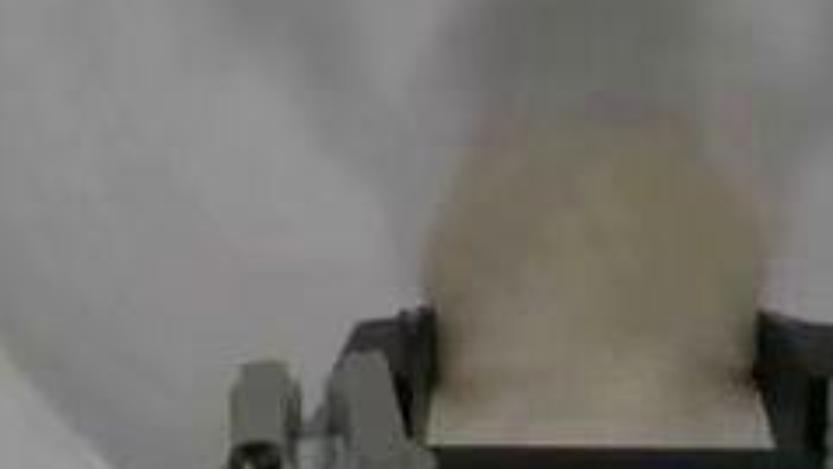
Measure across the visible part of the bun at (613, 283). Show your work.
Actual size ≈ 7.6 cm
Endpoints: (425, 283), (764, 283)
Size in the image = 764 - 425 = 339 px
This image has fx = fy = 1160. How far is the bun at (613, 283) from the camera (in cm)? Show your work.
Distance = focal length · actual size / size in the image = 1160 · 7.6 / 339 = 26.0 cm
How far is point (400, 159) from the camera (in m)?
0.254
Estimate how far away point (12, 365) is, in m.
0.242
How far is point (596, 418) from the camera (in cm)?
25.7
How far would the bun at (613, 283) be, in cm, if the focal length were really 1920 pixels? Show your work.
Distance = focal length · actual size / size in the image = 1920 · 7.6 / 339 = 43.0 cm
